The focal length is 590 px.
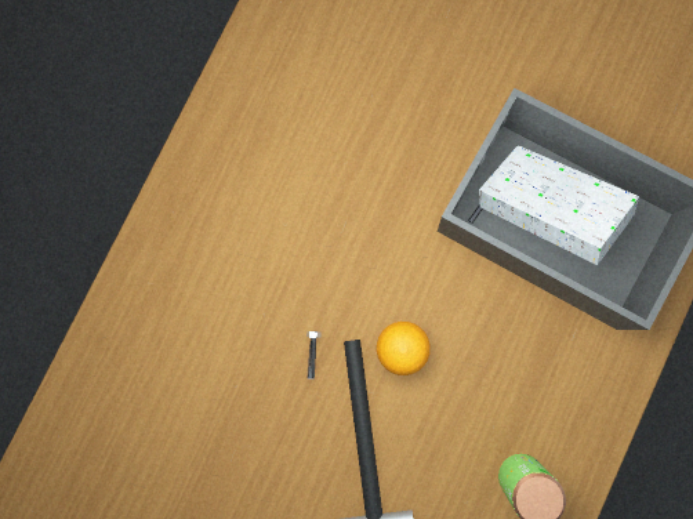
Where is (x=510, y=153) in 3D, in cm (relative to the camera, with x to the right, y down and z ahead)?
(24.9, -16.1, 89.5)

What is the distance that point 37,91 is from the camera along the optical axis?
5.782 feet

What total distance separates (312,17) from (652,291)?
656 mm

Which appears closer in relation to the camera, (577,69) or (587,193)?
(587,193)

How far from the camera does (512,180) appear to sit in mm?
826

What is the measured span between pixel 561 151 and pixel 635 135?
0.124 m

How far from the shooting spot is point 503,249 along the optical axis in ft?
2.508

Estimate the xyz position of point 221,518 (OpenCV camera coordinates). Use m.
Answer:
(-0.183, 0.380, 0.879)

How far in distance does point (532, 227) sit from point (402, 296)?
8.46 inches

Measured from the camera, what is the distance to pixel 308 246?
35.96 inches

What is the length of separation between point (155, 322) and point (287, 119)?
1.228ft

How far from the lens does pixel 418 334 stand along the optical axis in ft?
2.697

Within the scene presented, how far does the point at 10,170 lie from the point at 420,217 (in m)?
1.370

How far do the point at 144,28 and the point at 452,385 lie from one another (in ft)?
4.700

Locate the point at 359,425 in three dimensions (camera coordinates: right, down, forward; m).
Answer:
(0.019, 0.239, 0.850)

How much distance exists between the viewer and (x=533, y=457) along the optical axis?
0.835 m

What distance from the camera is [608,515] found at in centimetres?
147.0

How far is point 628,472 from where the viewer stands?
4.844 ft

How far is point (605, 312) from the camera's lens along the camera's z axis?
0.781 meters
